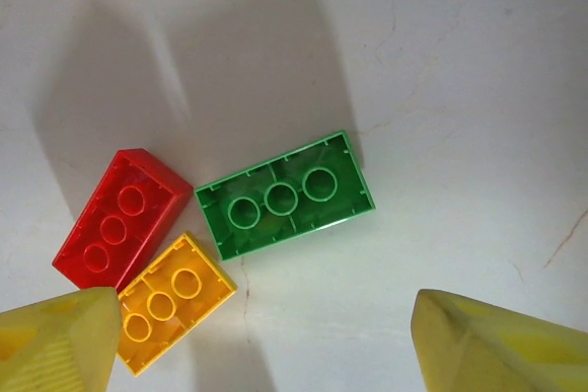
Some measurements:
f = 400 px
- Of the two sideways gaps around the yellow rectangular plastic brick @ (184, 285), is the gap to the left border the smaller one?
- Yes.
- If someone blew on the yellow rectangular plastic brick @ (184, 285) from the side facing away from the middle of the photo, which way would it drift in the image, right or left?
- Right.
